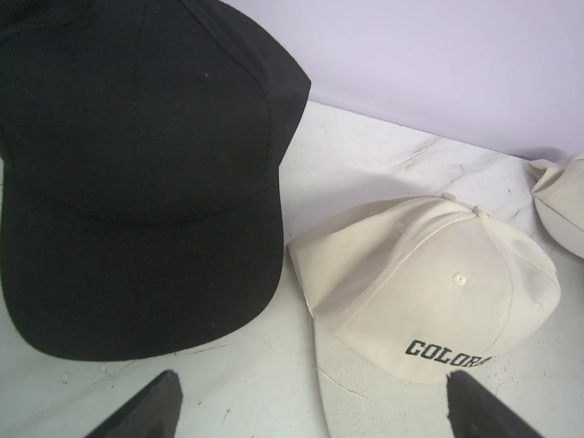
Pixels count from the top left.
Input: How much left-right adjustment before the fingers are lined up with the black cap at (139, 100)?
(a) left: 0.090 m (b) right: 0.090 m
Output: a
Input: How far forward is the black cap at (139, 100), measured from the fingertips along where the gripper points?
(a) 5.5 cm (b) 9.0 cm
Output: b
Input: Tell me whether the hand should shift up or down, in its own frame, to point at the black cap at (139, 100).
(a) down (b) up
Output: b
